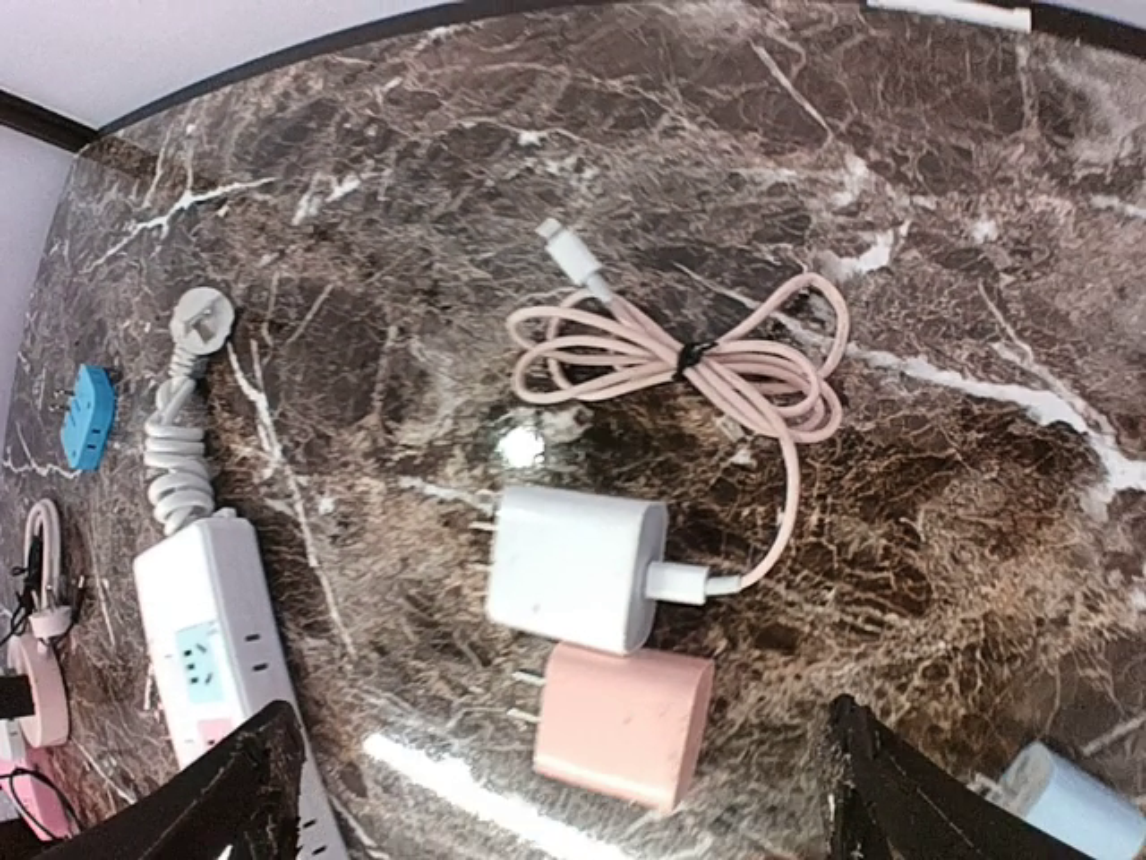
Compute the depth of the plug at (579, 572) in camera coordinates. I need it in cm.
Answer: around 15.8 cm
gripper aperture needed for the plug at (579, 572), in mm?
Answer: around 40 mm
